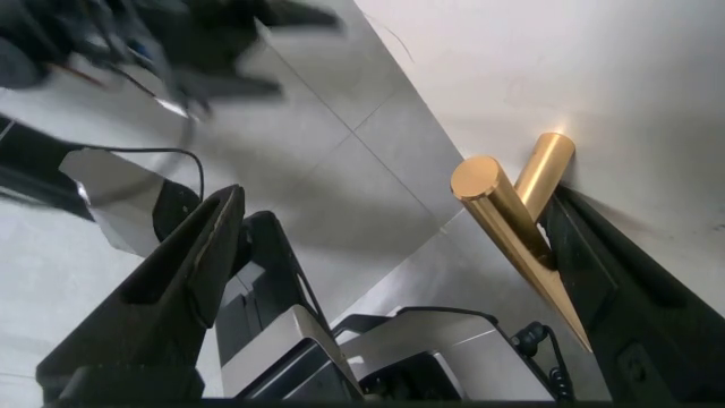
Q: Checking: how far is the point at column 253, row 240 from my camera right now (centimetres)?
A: 64.9cm
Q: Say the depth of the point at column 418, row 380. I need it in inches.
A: 26.1in
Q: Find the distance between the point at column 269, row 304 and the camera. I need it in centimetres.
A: 56.7cm
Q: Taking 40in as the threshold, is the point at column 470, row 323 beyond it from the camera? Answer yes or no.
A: No
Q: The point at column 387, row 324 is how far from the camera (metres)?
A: 0.745m
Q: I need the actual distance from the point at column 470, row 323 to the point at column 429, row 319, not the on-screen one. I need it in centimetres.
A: 7.8cm
